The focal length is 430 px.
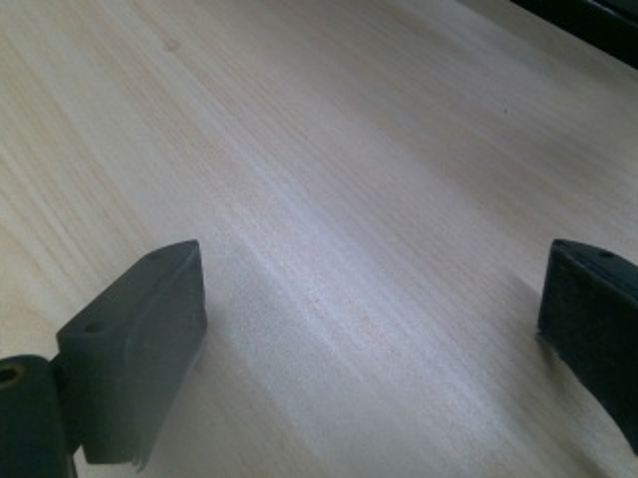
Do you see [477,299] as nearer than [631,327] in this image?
No

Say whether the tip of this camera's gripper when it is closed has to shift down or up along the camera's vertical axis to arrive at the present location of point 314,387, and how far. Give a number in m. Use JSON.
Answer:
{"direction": "down", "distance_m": 0.027}

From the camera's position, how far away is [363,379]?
97 mm

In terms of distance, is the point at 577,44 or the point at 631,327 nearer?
the point at 631,327

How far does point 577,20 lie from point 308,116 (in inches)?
3.95

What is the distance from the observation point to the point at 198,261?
86 mm

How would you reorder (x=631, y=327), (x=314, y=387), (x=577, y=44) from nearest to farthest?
1. (x=631, y=327)
2. (x=314, y=387)
3. (x=577, y=44)

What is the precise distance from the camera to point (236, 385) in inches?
3.85

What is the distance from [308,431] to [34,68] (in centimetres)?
15.1

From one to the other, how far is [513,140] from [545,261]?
1.58 inches

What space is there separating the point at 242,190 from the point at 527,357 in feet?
0.278

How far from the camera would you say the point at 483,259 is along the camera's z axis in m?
0.109

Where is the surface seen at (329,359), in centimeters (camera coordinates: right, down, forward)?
(0.3, 2.8, 10.0)

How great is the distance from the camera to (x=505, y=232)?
113mm

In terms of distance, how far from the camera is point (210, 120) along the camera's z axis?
0.137 meters

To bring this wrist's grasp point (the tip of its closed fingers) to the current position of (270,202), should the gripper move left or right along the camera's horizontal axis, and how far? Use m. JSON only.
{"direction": "left", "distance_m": 0.026}

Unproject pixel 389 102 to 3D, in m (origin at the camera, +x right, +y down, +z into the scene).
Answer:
(0.023, -0.043, 0.137)

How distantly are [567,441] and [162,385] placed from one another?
8.2cm

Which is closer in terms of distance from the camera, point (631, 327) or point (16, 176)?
point (631, 327)

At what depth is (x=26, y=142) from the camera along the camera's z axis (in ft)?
0.445

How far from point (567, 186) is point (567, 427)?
64 millimetres

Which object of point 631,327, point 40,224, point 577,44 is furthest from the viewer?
point 577,44

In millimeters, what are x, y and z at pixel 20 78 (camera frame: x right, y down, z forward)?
(-101, -55, 150)

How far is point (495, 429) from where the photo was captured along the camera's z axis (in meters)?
0.091

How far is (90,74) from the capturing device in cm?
14.9

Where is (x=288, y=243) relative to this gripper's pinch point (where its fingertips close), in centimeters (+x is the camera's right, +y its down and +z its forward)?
(-2.1, -0.5, 0.3)

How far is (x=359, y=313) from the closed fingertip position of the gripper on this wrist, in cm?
1.4
